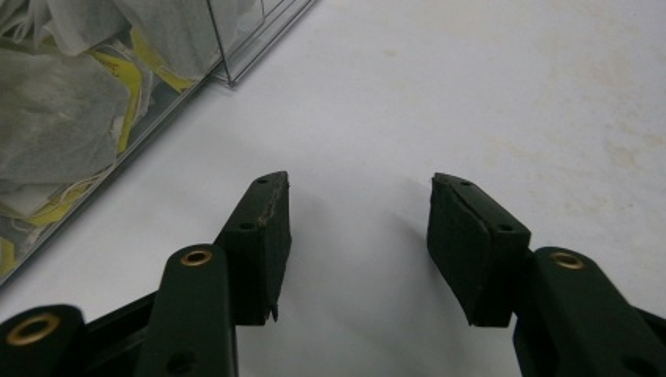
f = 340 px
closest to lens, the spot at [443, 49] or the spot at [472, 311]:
the spot at [472, 311]
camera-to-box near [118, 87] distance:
4.0 inches
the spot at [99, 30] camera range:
3.7 inches
